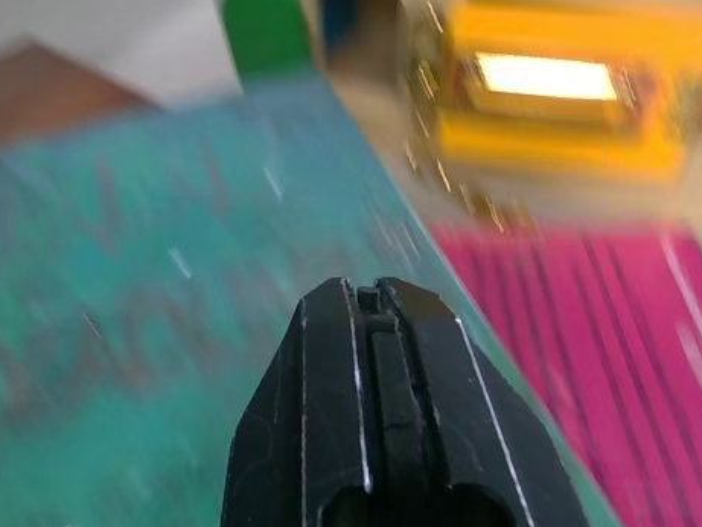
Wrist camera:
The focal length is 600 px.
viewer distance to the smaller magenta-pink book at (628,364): 19.1 centimeters
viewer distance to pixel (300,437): 6.1 centimeters
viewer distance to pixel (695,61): 20.7 centimeters
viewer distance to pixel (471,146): 24.6 centimeters
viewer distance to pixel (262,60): 26.5 centimeters
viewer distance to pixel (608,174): 24.1 centimeters
